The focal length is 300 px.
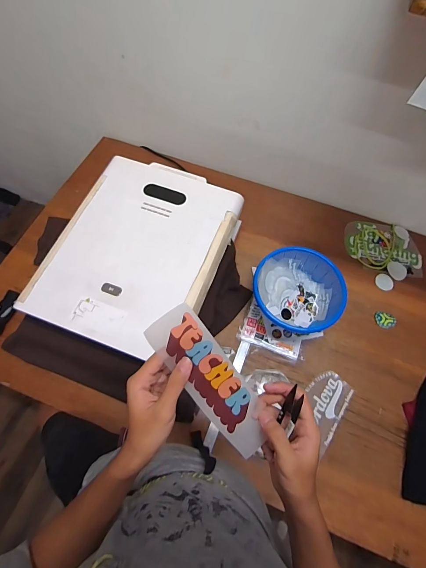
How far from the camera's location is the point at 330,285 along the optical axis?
81.9 cm

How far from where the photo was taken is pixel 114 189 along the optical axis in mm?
818

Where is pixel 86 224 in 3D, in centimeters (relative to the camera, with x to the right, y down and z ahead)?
(-32.6, -15.3, 76.6)

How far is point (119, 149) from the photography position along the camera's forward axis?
114.1 cm

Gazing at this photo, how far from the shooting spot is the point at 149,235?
2.512 feet

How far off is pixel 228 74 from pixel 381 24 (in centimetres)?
44.0

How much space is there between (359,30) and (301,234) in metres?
0.552

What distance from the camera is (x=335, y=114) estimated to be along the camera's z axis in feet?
3.070

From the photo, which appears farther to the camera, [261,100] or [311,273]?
[261,100]

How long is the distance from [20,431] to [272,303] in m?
1.319

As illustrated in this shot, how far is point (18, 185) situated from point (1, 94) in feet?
1.870

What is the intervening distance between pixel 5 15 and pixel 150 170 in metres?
1.090

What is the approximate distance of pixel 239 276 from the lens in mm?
877

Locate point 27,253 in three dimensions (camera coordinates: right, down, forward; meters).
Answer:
(-0.562, -0.094, 0.902)

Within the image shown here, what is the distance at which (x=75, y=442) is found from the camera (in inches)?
24.85

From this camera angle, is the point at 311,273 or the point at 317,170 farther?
the point at 317,170

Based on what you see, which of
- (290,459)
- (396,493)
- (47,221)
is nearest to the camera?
(290,459)

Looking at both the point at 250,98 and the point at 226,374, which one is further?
the point at 250,98

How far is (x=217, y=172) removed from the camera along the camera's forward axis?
1.161 meters

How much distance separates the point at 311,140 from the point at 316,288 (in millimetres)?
524

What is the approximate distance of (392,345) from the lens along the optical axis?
2.762 feet

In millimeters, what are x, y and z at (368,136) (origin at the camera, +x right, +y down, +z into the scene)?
(493, -468, 943)

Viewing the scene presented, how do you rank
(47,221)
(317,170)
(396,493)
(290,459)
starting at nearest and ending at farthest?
(290,459) < (396,493) < (47,221) < (317,170)
